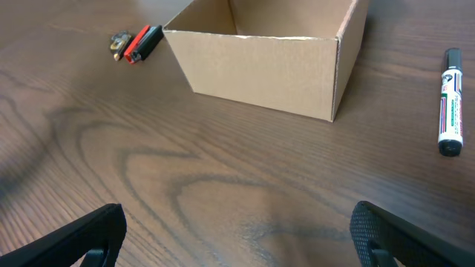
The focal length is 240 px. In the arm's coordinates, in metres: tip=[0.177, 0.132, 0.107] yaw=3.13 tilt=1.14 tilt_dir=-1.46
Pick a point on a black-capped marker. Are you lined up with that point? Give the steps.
Black-capped marker: pixel (450, 130)
Where the gripper would land if lowered vertically: below the picture
Offset right in the picture: about 0.162 m
Offset up in the picture: about 0.099 m
Picture right, in the arm's axes = (cos(yaw), sin(yaw)) = (cos(3.13), sin(3.13)) = (-1.000, 0.012)
Picture up, in the arm's axes = (-sin(yaw), cos(yaw)) = (-0.012, -1.000)
Move = offset right * picture right + offset up * picture up = 0.162 * (-1.000, 0.012) + 0.099 * (-0.012, -1.000) = (-0.163, -0.097) m
Target = tip + move = (0.177, 0.132) + (-0.163, -0.097) = (0.014, 0.035) m
Distance to move = sqrt((-0.163)^2 + (-0.097)^2) = 0.190 m
Lined up (within 0.02 m)? 0.190 >= 0.02, so no
